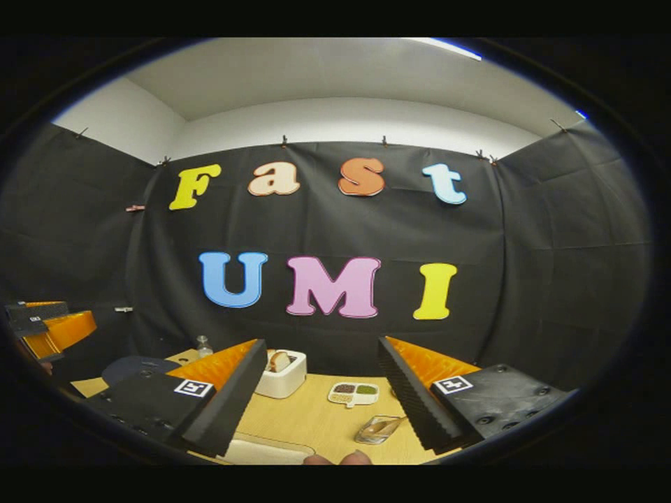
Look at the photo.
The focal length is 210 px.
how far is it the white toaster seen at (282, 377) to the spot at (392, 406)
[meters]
0.396

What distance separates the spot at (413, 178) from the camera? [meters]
0.809

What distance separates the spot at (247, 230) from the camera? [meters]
0.828

